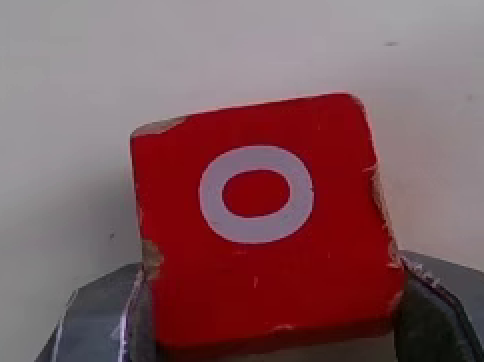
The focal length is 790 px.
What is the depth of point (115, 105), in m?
0.125
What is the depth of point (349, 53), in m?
0.126
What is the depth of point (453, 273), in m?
0.090
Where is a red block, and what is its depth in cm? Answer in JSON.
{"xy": [271, 253], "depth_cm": 9.6}
